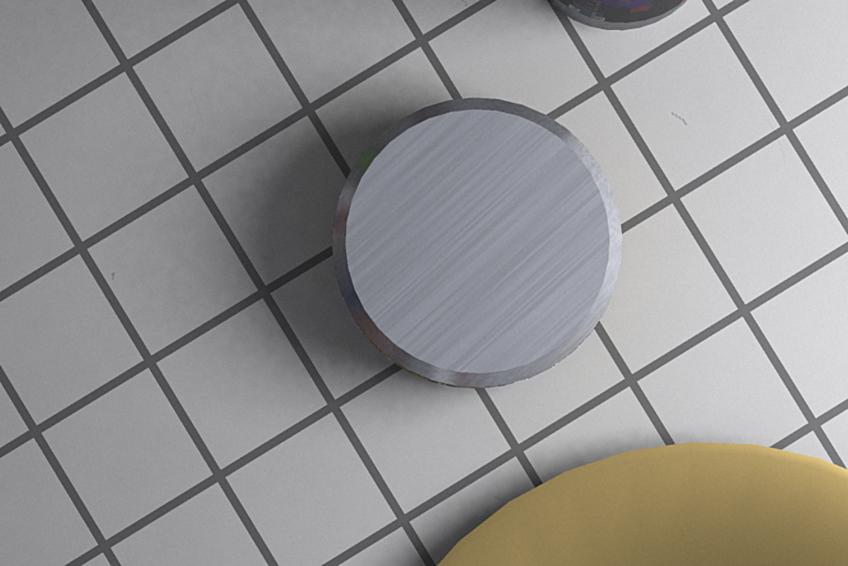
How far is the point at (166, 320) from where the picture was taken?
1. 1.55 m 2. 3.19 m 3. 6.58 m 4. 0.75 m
4
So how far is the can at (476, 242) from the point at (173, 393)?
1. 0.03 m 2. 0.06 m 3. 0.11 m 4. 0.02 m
3
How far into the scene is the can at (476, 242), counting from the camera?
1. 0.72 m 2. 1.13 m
1
